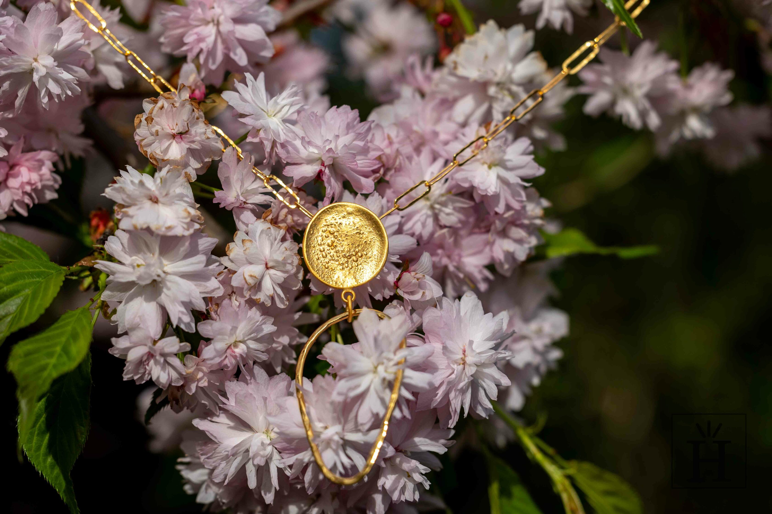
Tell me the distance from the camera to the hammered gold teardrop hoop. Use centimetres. The depth is 17.6 centimetres.
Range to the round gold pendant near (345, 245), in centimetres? It's 19.5 centimetres away.
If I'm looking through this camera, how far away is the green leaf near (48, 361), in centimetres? Around 16.3 centimetres.
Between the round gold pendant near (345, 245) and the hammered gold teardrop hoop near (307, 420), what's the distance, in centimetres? approx 5.1 centimetres
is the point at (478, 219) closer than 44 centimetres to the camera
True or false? True.
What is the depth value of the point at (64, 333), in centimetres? I'd say 17.2 centimetres.
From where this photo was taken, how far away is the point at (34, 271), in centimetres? 18.4 centimetres or so.
